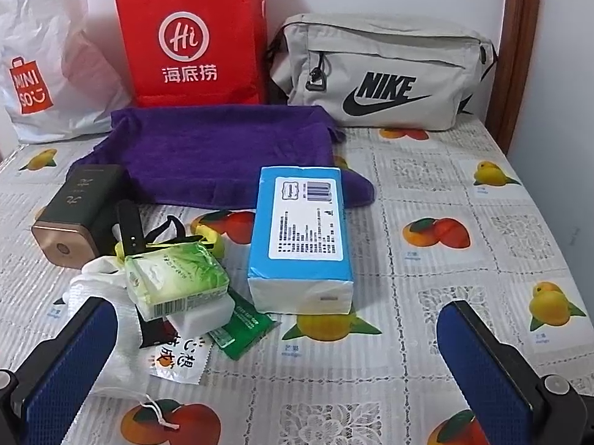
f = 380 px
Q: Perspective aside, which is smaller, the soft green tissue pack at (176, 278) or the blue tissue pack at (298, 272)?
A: the soft green tissue pack
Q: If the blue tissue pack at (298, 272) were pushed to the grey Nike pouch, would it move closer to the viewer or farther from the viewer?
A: farther
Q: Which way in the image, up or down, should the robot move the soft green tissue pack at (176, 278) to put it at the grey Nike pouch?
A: up
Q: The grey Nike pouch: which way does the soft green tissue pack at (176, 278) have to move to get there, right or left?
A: right
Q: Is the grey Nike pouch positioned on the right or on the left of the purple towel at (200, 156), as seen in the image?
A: right
